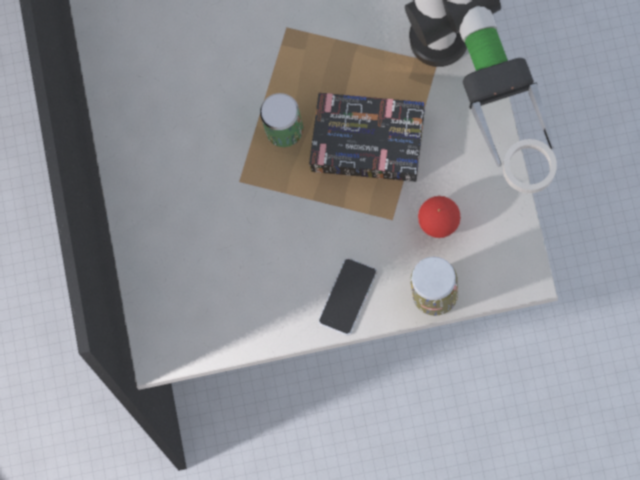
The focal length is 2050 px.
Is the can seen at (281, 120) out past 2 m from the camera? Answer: Yes
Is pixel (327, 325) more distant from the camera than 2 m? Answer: Yes
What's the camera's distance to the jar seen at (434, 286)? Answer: 3.74 m
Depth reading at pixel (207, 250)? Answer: 3.93 m
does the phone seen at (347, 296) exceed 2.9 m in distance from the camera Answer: Yes
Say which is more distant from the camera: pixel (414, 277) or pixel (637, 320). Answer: Pixel (637, 320)
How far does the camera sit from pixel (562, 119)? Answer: 4.81 m
